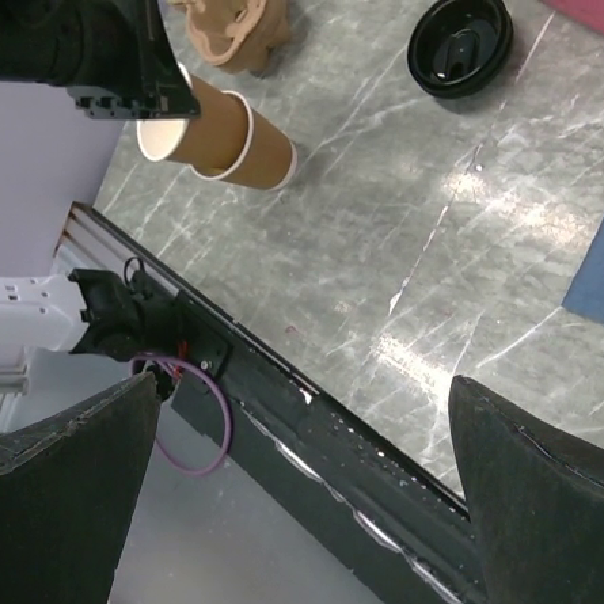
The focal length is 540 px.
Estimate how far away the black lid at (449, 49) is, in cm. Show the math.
True size ≈ 9.0 cm
Edges: (409, 49), (511, 49)
Size in pixels = 511 - 409 = 102 px
Distance from the camera = focal length * true size / size in pixels = 540 * 9.0 / 102 = 47.6 cm
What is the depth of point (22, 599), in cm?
8.3
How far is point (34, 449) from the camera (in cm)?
9.0
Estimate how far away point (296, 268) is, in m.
0.57
